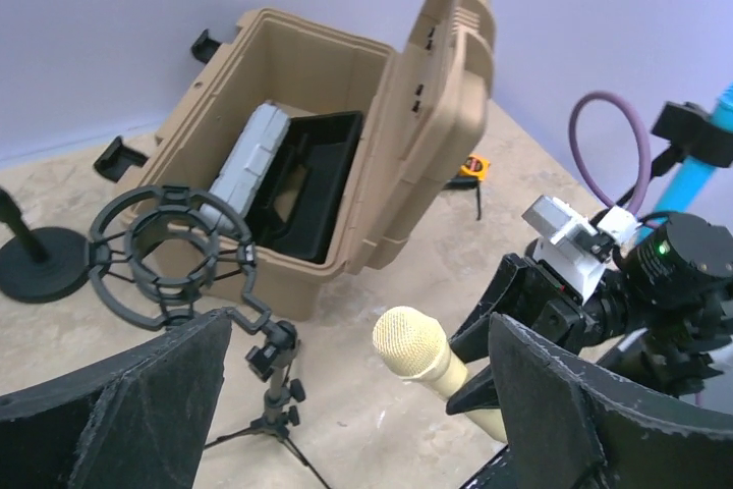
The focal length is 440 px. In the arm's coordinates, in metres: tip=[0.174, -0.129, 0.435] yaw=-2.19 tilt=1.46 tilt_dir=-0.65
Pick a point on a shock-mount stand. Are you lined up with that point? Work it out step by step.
Shock-mount stand: pixel (173, 254)
Where the gripper would land, going straight down: (298, 485)
Error right in the picture ~ -0.169 m
Error up in the picture ~ 0.216 m
Picture right, in the arm's axes = (cos(yaw), sin(yaw)) = (cos(-2.19), sin(-2.19)) = (-0.580, -0.814)
Picture up, in the arm's axes = (-sin(yaw), cos(yaw)) = (0.814, -0.580)
Move = error right * picture right + error up * picture up = -0.169 * (-0.580, -0.814) + 0.216 * (0.814, -0.580) = (0.274, 0.012) m
Target = tip + move = (0.174, -0.129) + (0.274, 0.012) = (0.448, -0.117) m
Length of the move = sqrt(0.274**2 + 0.012**2) = 0.274 m
Lined up (within 0.02 m)? 0.274 >= 0.02, so no
